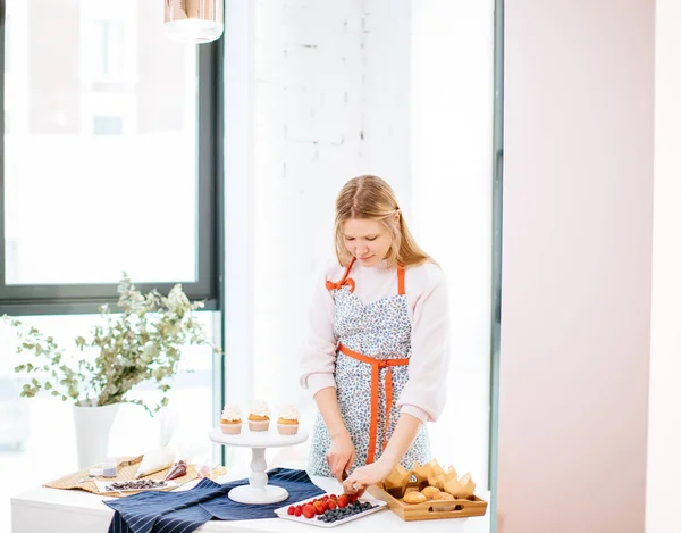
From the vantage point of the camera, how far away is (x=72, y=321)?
2852mm

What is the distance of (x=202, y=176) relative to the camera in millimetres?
3057

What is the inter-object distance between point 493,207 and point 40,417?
72.7 inches

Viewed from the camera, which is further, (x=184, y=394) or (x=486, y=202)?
(x=184, y=394)

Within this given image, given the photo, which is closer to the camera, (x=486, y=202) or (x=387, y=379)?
(x=387, y=379)

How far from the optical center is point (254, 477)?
1.69 meters

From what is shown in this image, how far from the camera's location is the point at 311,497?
1.70m

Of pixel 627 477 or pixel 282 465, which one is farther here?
pixel 282 465

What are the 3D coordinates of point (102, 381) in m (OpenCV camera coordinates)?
(-0.79, 0.38, 2.47)

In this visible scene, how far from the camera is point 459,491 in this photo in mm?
1593

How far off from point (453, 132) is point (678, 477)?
2.08 meters

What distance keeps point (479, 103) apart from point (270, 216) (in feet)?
3.00

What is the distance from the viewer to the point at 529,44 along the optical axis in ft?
4.29

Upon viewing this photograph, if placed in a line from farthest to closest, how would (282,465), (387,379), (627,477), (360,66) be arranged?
(360,66) → (282,465) → (387,379) → (627,477)

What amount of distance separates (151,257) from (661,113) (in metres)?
2.54

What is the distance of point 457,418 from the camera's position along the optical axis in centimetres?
265

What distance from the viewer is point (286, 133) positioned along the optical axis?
2893 millimetres

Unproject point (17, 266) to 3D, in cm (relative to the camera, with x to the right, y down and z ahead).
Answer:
(-121, 0, 277)

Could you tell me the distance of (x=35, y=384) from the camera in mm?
2367

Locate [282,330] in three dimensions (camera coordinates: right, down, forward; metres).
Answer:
(-0.23, 0.25, 2.92)

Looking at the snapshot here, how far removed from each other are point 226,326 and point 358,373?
126 centimetres

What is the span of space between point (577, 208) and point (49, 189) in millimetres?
2188

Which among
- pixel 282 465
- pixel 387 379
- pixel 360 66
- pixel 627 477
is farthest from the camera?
pixel 360 66
